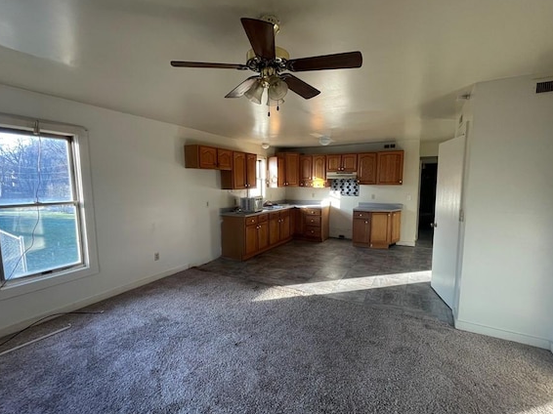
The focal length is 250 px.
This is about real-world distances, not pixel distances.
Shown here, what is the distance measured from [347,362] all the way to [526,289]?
1818mm

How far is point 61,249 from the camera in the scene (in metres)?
3.07

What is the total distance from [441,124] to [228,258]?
450 centimetres

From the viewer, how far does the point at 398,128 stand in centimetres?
446

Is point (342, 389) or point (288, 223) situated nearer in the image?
point (342, 389)

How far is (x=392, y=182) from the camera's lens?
5.75 m

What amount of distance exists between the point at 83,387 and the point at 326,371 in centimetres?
184

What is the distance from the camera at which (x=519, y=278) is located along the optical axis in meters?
2.28

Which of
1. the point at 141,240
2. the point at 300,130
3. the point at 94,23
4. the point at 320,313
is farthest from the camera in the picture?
the point at 300,130

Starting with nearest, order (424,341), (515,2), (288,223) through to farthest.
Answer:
(515,2)
(424,341)
(288,223)

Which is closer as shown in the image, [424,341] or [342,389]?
[342,389]

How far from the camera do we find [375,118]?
3.74 meters

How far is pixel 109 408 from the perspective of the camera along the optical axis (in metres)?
1.75

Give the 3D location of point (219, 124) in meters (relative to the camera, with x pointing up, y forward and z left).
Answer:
(1.32, 4.10, 0.90)

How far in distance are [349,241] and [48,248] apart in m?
5.62

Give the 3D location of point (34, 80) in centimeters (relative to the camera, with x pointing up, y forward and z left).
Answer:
(116, 242, 221)

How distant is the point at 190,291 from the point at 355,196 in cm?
456

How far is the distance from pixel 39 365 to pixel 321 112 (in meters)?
3.83

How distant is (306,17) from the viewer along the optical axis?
145 cm

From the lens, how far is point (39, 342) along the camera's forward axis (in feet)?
8.16

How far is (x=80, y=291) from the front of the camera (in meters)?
3.15

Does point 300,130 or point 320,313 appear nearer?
point 320,313

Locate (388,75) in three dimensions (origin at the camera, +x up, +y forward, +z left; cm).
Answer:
(116, 221, -100)
